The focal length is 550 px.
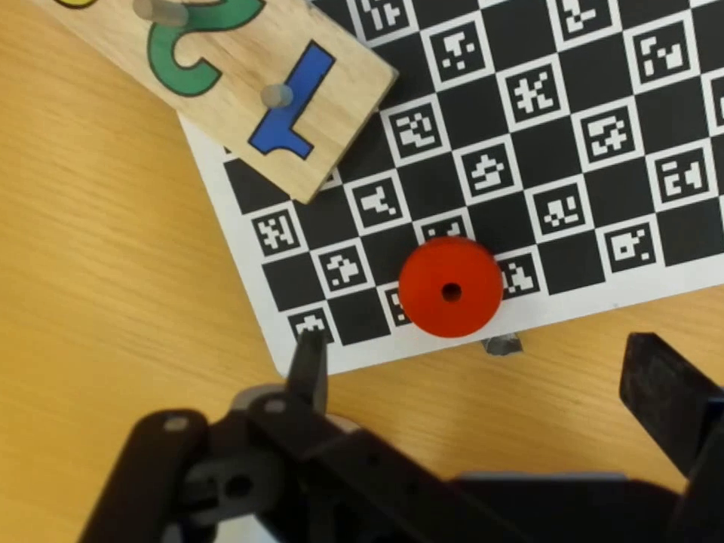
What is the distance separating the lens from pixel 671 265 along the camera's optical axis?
0.189 metres

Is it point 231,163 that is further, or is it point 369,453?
point 231,163

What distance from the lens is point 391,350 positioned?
0.213 m

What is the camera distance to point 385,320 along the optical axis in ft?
0.689

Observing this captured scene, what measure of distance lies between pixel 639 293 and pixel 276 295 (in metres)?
0.132

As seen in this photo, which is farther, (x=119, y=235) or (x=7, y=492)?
(x=7, y=492)

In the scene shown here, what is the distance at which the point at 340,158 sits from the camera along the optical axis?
0.611ft

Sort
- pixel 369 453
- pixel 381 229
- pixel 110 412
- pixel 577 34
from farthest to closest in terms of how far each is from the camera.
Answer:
pixel 110 412, pixel 381 229, pixel 577 34, pixel 369 453

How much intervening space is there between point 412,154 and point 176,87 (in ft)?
0.266

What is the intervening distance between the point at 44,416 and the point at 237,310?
119mm

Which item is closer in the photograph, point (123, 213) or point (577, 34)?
point (577, 34)

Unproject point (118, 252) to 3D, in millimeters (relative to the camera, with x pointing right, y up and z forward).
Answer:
(-102, 8, 235)

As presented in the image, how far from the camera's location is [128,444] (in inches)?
4.02

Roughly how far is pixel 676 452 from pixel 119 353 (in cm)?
22.2

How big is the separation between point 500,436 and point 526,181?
0.395ft

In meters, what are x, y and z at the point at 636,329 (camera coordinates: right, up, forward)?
(0.111, -0.024, 0.221)

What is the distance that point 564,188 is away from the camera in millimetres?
187

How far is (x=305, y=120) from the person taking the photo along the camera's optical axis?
0.587 feet

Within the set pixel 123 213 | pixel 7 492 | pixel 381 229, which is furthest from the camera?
pixel 7 492

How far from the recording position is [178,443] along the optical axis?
10.1cm

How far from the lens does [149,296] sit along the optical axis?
0.790 ft

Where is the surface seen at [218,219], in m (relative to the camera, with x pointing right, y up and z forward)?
(-0.058, 0.021, 0.225)

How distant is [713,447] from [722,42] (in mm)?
135
